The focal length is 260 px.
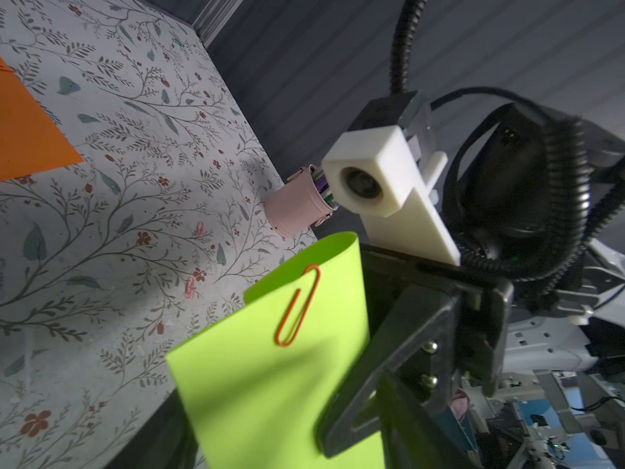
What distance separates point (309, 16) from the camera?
23.49 inches

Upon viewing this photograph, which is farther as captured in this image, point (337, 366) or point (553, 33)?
point (553, 33)

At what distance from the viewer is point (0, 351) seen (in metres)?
0.155

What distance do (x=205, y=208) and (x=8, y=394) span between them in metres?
0.263

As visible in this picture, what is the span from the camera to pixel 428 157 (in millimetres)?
129

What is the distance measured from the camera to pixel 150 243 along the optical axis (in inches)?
10.98

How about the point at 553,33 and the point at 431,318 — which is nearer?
the point at 431,318

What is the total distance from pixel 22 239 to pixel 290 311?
24.7 cm

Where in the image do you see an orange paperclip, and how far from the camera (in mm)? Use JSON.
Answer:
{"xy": [297, 306], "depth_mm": 85}

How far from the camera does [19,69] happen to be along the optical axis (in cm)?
23.5

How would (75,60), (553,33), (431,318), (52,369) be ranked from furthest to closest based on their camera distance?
(553,33) > (75,60) > (52,369) > (431,318)

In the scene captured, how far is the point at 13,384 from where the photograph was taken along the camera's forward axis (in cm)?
15.4

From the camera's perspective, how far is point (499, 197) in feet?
0.573

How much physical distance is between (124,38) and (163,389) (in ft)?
1.556

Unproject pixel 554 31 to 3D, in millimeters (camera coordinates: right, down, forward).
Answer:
(424, -337, 510)

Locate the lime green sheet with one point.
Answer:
(262, 389)

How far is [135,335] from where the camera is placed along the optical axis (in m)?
0.228

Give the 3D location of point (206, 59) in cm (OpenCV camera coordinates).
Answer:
(-24.6, -37.6, 58.3)

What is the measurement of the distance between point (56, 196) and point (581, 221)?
1.169 ft
